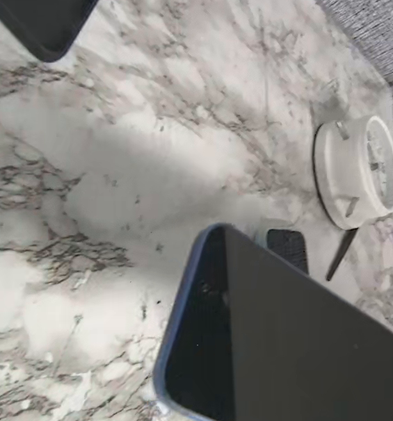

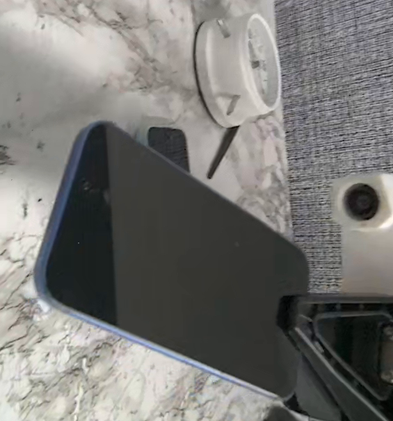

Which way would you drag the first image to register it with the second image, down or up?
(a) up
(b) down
a
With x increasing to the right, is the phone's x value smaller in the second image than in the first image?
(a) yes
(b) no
a
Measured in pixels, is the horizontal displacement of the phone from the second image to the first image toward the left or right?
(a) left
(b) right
b
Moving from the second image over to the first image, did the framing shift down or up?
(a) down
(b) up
b
